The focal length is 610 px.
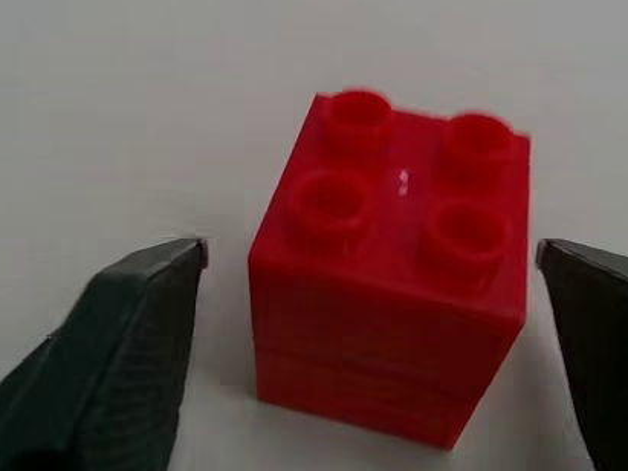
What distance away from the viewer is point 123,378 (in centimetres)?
6.5

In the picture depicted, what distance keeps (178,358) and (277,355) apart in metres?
0.014

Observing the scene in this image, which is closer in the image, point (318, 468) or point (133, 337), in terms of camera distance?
point (133, 337)

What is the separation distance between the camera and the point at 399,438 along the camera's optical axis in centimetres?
9.7

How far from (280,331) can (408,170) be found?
2.9 centimetres

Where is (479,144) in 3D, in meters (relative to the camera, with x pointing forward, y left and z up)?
(0.089, -0.025, 0.014)

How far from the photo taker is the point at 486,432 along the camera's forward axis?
9.8 cm

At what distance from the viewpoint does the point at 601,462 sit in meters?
0.077

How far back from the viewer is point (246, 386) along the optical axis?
0.102 meters

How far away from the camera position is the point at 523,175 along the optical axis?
0.088 metres

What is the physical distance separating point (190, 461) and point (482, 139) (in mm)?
66

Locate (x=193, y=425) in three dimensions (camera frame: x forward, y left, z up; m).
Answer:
(0.097, 0.019, -0.030)

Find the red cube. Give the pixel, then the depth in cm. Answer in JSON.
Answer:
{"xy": [388, 276], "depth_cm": 7.5}

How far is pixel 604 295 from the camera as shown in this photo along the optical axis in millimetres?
78

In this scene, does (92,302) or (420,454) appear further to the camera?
(420,454)

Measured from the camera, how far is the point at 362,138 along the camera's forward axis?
3.26 inches

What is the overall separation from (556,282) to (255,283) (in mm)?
48
